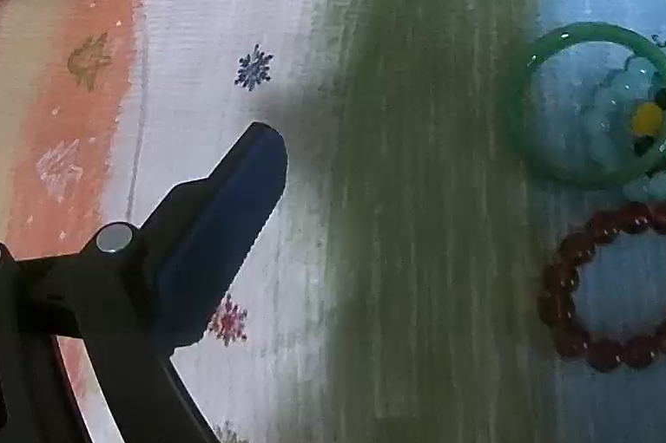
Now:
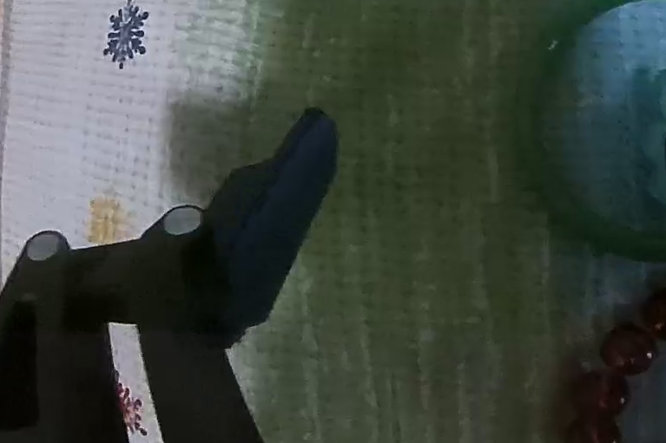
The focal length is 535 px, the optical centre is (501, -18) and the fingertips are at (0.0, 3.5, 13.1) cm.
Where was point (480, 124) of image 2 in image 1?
[485, 114]
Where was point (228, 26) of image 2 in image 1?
[329, 62]
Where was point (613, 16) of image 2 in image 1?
[565, 53]
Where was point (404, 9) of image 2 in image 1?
[439, 50]
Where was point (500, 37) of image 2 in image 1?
[496, 67]
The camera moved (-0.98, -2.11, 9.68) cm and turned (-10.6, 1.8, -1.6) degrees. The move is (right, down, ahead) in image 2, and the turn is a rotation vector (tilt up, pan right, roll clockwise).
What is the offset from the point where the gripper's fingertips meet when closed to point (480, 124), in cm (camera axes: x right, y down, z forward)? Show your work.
Match in image 1: (485, 114)
Lens distortion: small
Corrected for the turn = (485, 114) rotated by (10.6, -1.8, 1.6) degrees = (467, 12)
Parallax in y = 12 - 124 = -112 px
Pixels from centre = 12 - (-18) = 30 px
Depth = (focal length · move down - pixels from centre · move ahead) / parallax = (535 · (-2.11) - 30 · 9.68) / (-112) = (-1128.85 - 290.4) / (-112) = -1419.25 / (-112) = 12.7 cm
Right of the camera = (x - centre x) · depth / focal length = (480 - 501) · 12.7 / 535 = -0.5 cm
Down from the camera = (y - centre y) · depth / focal length = (124 - (-18)) · 12.7 / 535 = 3.4 cm
Offset = (right, down, depth) - fingertips = (-0.5, 3.4, 12.7) - (0.0, 3.5, 13.1) = (-0.5, -0.1, -0.4) cm
Between the fingers? yes
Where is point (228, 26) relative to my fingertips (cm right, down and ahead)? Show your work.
Match in image 1: (329, 62)
Lens distortion: too large to triangulate
Depth ≈ 13.6 cm
Right of the camera ≈ -7.7 cm
Down from the camera ≈ 1.2 cm
Offset = (right, down, depth) - fingertips = (-7.7, 1.2, 13.6) - (0.0, 3.5, 13.1) = (-7.7, -2.3, 0.5) cm
Between the fingers? no
